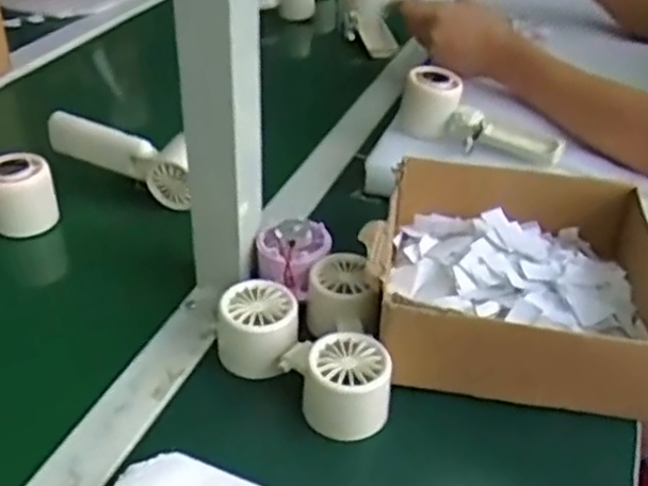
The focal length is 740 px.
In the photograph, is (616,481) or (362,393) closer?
(362,393)

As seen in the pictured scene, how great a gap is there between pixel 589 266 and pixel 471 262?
9.6 cm

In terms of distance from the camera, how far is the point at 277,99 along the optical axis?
1.048 metres

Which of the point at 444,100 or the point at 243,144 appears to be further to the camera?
the point at 444,100

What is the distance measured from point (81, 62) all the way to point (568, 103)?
2.295ft

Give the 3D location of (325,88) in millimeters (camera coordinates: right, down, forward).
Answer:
(2, -210, 1013)

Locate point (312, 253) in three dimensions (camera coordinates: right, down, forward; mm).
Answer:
(-8, 8, 555)

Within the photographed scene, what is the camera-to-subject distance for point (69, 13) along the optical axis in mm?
1053

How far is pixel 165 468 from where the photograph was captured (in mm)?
438

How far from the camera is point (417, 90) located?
715 mm

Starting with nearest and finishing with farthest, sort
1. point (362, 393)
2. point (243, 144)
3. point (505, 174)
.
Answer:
point (362, 393), point (243, 144), point (505, 174)

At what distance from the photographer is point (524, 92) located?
84.0 centimetres

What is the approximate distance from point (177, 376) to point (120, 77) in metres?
0.727

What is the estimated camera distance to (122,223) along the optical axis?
32.87 inches

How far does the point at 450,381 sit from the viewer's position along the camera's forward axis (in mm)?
501

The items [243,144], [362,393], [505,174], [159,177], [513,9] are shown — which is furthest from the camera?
[513,9]

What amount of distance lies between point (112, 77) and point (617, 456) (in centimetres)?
89.3

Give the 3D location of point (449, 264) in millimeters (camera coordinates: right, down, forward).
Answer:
(95, 17, 564)

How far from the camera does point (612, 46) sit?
943 millimetres

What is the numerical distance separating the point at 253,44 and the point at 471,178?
228 millimetres

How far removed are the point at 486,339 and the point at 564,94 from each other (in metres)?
0.437

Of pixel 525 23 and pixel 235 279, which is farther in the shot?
pixel 525 23

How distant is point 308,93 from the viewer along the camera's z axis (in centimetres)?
102.5
